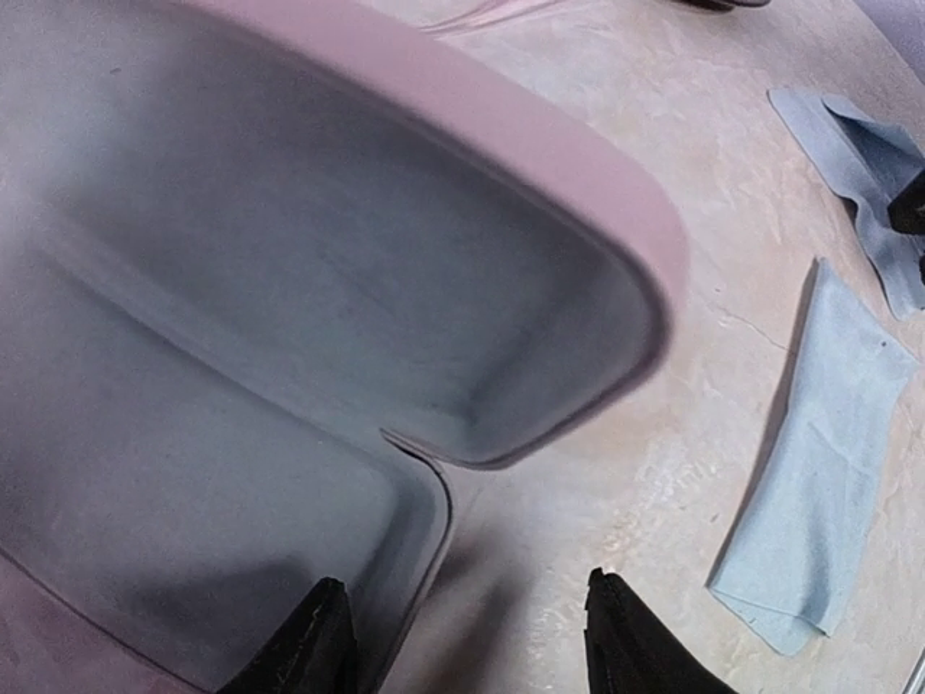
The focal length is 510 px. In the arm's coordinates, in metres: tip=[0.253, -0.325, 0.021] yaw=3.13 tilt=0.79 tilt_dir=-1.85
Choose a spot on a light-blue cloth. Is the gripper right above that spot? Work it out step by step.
Light-blue cloth: pixel (785, 574)
Where the gripper would land: (455, 590)
Error right in the picture ≈ 0.106 m
Error up in the picture ≈ -0.013 m (as if seen from straight overhead; perspective puts the point's pixel above the landing spot)
Picture right, in the arm's axes = (cos(yaw), sin(yaw)) = (cos(3.13), sin(3.13)) = (-1.000, 0.012)
Picture up, in the arm's axes = (-sin(yaw), cos(yaw)) = (-0.012, -1.000)
Move = error right × picture right + error up × picture up = 0.106 × (-1.000, 0.012) + (-0.013) × (-0.012, -1.000) = (-0.106, 0.014) m
Goal = tip + move = (0.253, -0.325) + (-0.106, 0.014) = (0.147, -0.311) m
Distance to move = √((-0.106)² + 0.014²) = 0.107 m
Lined up (within 0.02 m)? 0.107 ≥ 0.02, so no
